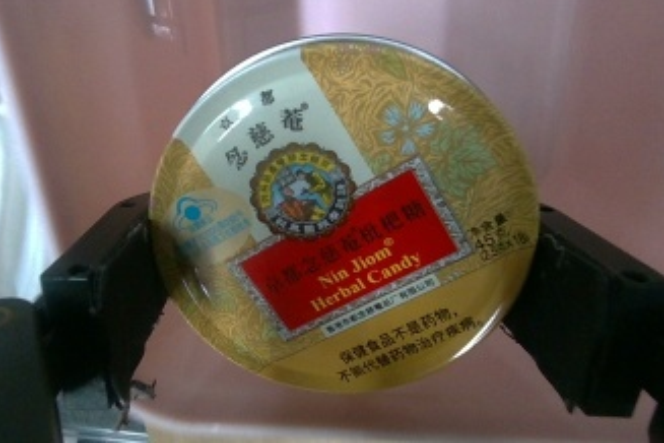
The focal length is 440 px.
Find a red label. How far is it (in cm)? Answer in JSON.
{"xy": [311, 275], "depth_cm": 8.2}
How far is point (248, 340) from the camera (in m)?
0.087
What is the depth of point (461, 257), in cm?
7.9
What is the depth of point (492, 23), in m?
0.178
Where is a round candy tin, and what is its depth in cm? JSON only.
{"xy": [346, 212], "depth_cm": 7.8}
